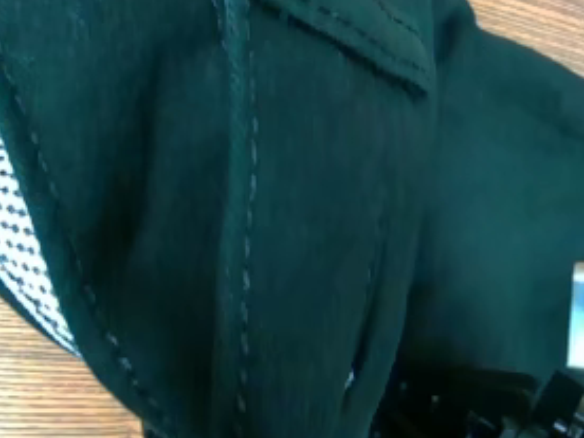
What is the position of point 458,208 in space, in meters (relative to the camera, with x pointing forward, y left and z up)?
(0.327, -0.078, 0.005)

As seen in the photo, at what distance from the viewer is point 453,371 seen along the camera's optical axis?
271 millimetres

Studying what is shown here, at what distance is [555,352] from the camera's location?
1.143 ft

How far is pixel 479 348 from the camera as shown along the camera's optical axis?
331 mm

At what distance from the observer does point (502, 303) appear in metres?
0.337

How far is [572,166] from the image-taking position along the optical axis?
1.150ft

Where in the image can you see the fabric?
(301, 172)

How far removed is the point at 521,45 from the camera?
0.337 metres

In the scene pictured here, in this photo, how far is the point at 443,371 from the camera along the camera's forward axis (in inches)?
10.80

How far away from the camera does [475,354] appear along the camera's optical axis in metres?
0.330

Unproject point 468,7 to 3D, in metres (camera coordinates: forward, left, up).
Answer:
(0.326, -0.083, 0.099)

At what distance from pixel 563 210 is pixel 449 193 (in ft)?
0.225
